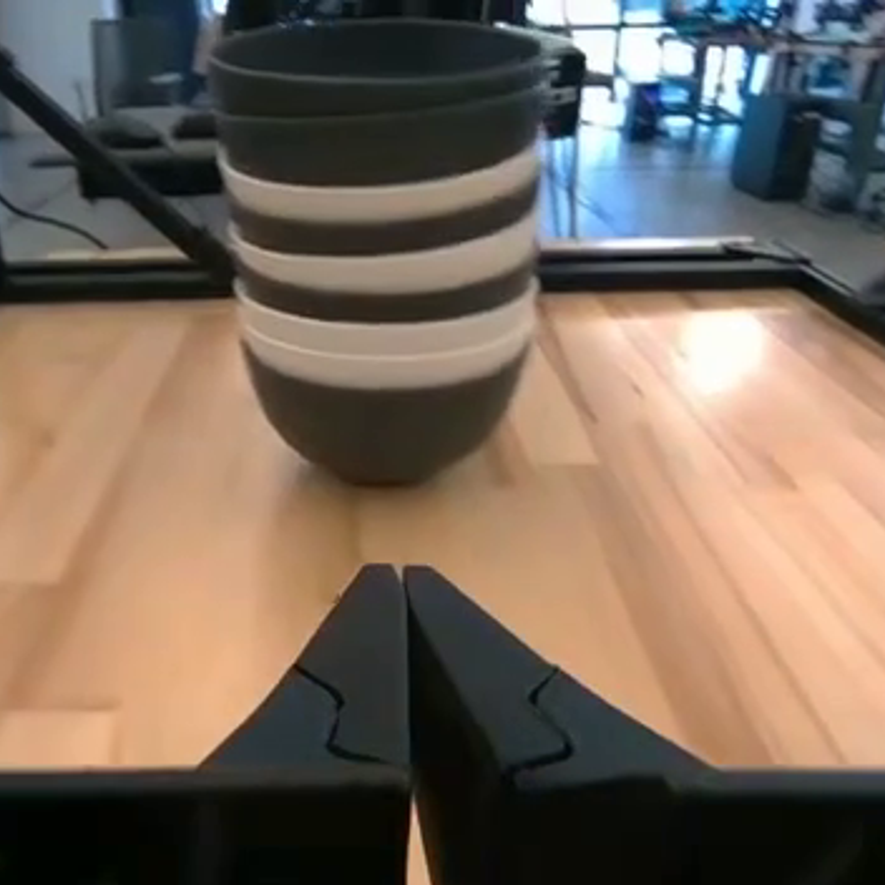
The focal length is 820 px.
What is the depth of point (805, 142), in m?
4.712
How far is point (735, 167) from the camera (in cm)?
508.2
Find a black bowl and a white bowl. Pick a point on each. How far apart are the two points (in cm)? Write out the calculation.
Black bowl: pixel (385, 438), depth ≈ 38.7 cm
White bowl: pixel (453, 265), depth ≈ 34.5 cm
Gap in the image plane ≈ 7.7 cm
Depth gap = 38.7 − 34.5 = 4.2 cm
Straight-line distance = √(gap in the image plane² + depth gap²) = √(7.7² + 4.2²) = 8.8 cm
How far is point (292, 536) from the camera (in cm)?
40.5
